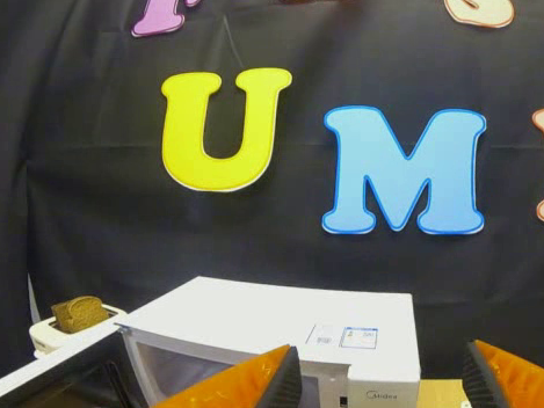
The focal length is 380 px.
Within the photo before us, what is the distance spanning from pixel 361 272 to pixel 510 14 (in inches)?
37.20

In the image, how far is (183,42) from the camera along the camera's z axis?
100.6 centimetres

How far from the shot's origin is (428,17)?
85.0 centimetres

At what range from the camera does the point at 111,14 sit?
1024mm

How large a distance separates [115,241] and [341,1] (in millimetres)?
987

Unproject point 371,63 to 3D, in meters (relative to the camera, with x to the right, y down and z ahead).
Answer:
(0.241, -0.419, 0.892)

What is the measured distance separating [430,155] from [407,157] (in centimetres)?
5.9

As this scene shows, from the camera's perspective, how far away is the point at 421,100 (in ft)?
2.829

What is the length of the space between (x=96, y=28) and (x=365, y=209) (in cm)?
108.4

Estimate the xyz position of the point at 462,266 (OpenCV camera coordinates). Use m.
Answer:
(0.467, 0.182, 0.838)

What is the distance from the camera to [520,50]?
0.784 m

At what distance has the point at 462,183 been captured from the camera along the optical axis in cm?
83.5

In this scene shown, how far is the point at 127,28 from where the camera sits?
1.023 m

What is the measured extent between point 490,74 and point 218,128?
2.456 feet

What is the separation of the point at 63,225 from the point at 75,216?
0.054 m

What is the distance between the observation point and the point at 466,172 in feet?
2.723

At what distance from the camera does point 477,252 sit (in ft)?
2.716

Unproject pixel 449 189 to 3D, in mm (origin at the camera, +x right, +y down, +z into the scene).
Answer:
(431, -40, 844)
